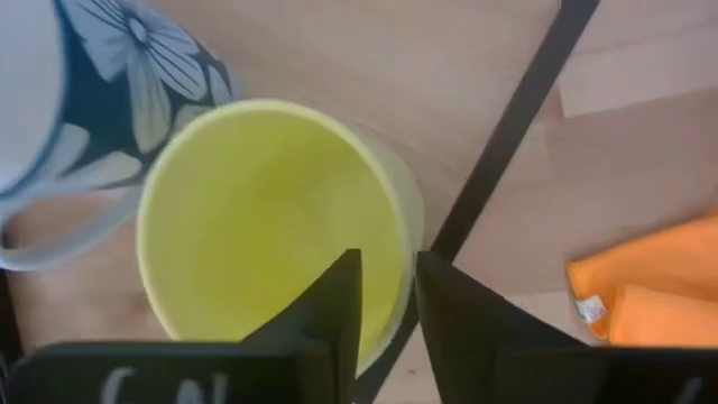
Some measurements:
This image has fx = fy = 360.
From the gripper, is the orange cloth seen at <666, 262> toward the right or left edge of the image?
Right.
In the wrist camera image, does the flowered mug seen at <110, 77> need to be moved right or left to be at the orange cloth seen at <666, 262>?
Right.
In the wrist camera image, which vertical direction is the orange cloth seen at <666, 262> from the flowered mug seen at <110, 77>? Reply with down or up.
Down.
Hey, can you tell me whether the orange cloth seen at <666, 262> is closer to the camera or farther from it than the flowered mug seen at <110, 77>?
Farther.
